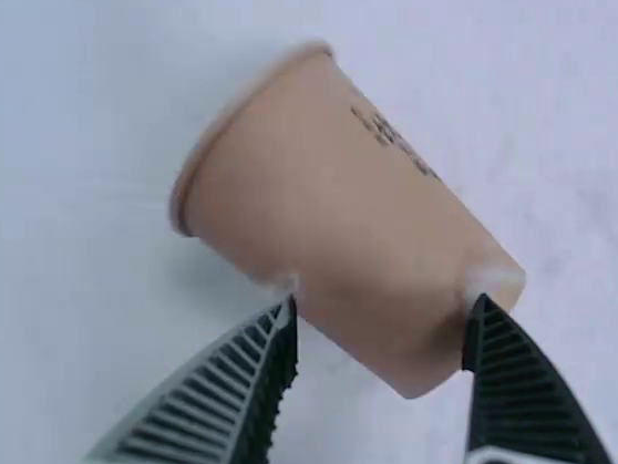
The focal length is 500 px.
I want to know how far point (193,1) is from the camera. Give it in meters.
The camera is 0.206 m from point (193,1).
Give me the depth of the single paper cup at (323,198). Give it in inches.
5.0 in, roughly.
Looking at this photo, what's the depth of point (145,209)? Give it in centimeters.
I'd say 21.1 cm.
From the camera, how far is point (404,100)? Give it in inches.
It's about 7.0 in away.
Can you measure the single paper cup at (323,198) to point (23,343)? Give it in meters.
Around 0.176 m, point to point.
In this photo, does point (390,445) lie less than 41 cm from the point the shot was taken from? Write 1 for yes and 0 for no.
1
